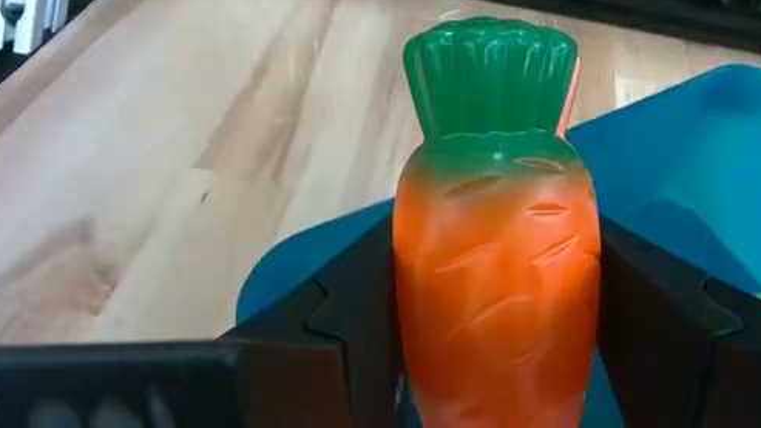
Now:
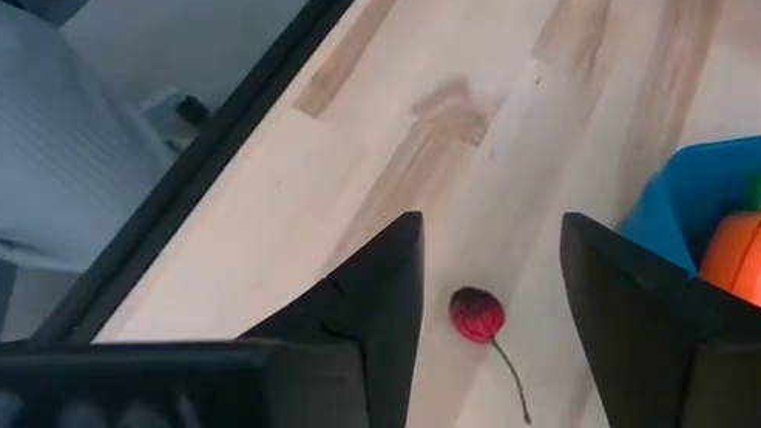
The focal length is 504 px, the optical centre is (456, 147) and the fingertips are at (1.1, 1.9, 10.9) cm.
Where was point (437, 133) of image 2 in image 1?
[29, 311]
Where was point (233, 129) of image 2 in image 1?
out of view
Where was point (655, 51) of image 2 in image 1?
[368, 124]
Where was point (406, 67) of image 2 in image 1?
out of view
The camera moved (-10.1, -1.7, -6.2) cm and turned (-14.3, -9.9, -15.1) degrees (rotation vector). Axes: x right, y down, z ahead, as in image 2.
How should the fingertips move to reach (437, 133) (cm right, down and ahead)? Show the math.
In image 1: (29, 311)
Lens distortion: small
With the camera's turn undone = (29, 311) rotated by (14.3, 9.9, 15.1) degrees = (159, 81)
Shift in x = 159 − 437 = -278 px
Pixels from centre = 159 − 456 = -297 px
Depth = (focal length × move right − pixels from centre × move ahead) ÷ shift = (504 × (-10.1) − (-297) × (-6.2)) ÷ (-278) = (-5090.4 − 1841.4) ÷ (-278) = -6931.8 ÷ (-278) = 24.9 cm
Right of the camera = (x − centre x) × depth ÷ focal length = (437 − 456) × 24.9 ÷ 504 = -0.9 cm
Down from the camera = (y − centre y) × depth ÷ focal length = (133 − 147) × 24.9 ÷ 504 = -0.7 cm
Offset = (right, down, depth) − fingertips = (-0.9, -0.7, 24.9) − (1.1, 1.9, 10.9) = (-2.0, -2.6, 14.0) cm
If I closed now, would that point be between the fingertips? no
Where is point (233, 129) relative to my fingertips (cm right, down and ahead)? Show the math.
In image 1: out of view, so can't triangulate
Estimated depth ≈ 23.3 cm
Right of the camera = (x − centre x) × depth ÷ focal length = (233 − 456) × 23.3 ÷ 504 = -10.3 cm
Down from the camera = (y − centre y) × depth ÷ focal length = (129 − 147) × 23.3 ÷ 504 = -0.8 cm
Offset = (right, down, depth) − fingertips = (-10.3, -0.8, 23.3) − (1.1, 1.9, 10.9) = (-11.4, -2.7, 12.4) cm
If I closed now, would that point be between the fingertips? no
